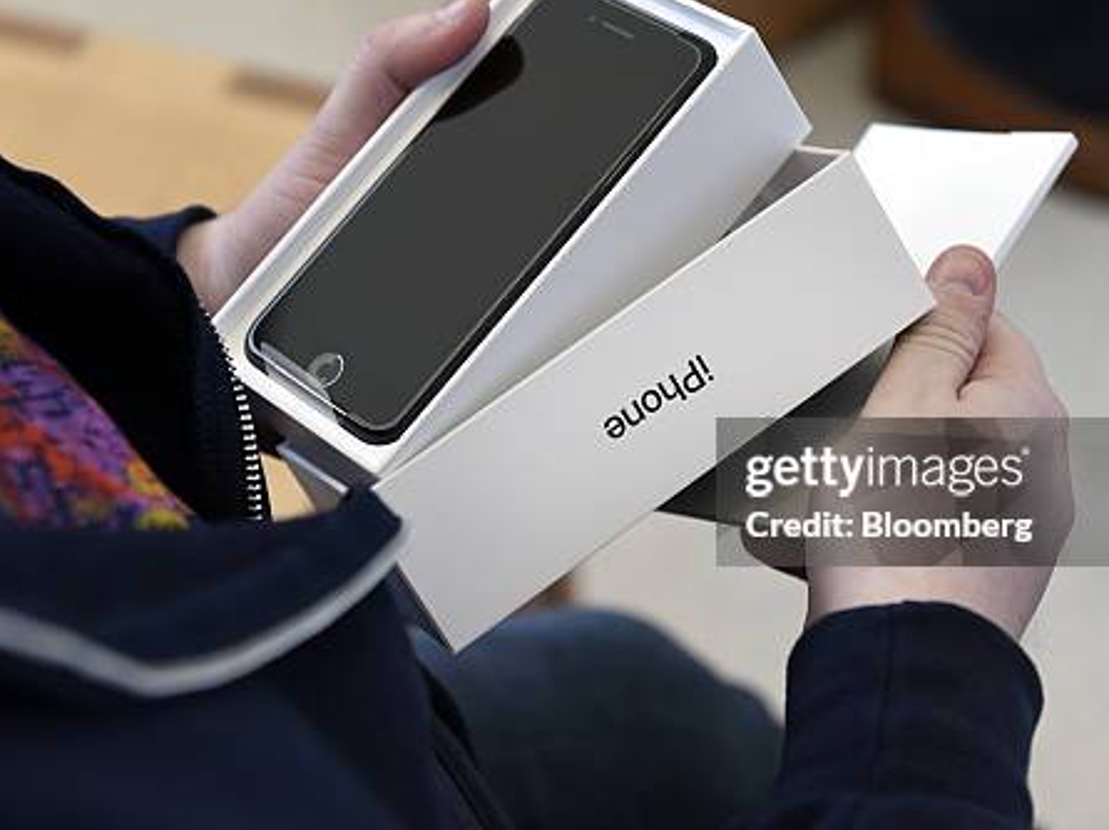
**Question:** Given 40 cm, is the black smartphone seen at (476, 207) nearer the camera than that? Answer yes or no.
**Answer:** No.

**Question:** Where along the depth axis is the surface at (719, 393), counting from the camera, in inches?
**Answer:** 31.3 in.

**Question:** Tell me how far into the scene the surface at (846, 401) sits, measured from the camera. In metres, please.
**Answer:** 0.826 m.

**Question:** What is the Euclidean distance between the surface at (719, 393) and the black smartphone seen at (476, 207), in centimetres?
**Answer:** 9.2 cm.

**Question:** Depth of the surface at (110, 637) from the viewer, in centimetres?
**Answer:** 65.3 cm.

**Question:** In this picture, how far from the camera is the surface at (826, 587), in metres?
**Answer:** 0.799 m.

